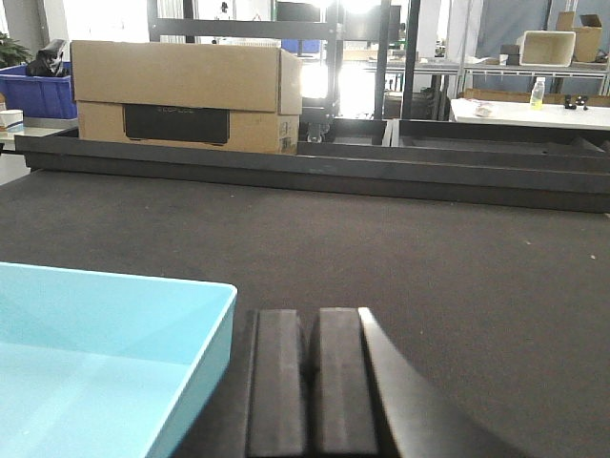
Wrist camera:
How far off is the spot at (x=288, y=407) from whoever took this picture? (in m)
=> 0.079 m
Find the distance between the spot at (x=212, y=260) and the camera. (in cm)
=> 71.2 cm
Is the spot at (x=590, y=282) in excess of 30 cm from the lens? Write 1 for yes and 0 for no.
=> 1
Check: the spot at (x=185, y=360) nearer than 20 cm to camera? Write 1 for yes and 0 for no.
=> 0
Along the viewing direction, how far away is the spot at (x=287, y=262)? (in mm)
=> 708 mm
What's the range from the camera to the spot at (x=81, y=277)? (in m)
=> 0.483 m
